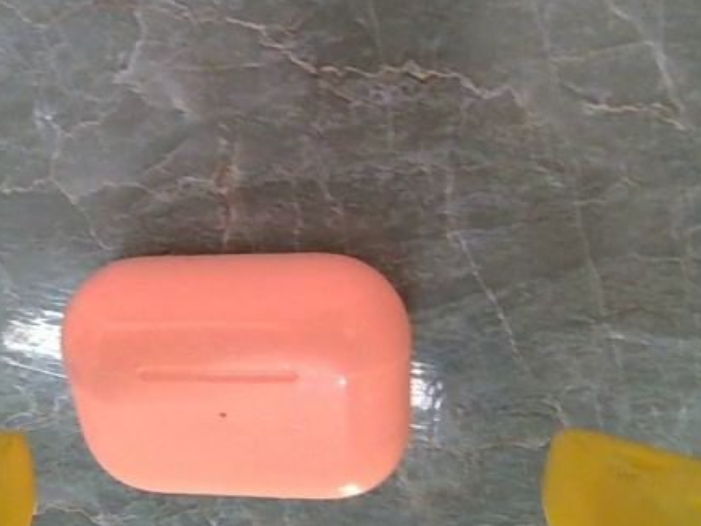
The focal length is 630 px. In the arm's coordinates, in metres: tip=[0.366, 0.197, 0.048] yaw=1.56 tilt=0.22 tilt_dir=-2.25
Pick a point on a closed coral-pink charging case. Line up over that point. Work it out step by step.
Closed coral-pink charging case: pixel (238, 371)
Where the gripper would land: (296, 425)
Gap right in the image ~ -0.009 m
Gap up in the image ~ 0.010 m
Image right, in the arm's axes = (cos(yaw), sin(yaw)) = (cos(1.56), sin(1.56)) = (0.011, 1.000)
Image up, in the arm's axes = (-sin(yaw), cos(yaw)) = (-1.000, 0.011)
Move = gap right * image right + gap up * image up = -0.009 * (0.011, 1.000) + 0.010 * (-1.000, 0.011) = (-0.010, -0.009) m
Goal = tip + move = (0.366, 0.197) + (-0.010, -0.009) = (0.356, 0.188) m
Length of the move = sqrt((-0.010)**2 + (-0.009)**2) = 0.013 m
Already lined up (within 0.02 m)? 0.013 < 0.02, so yes
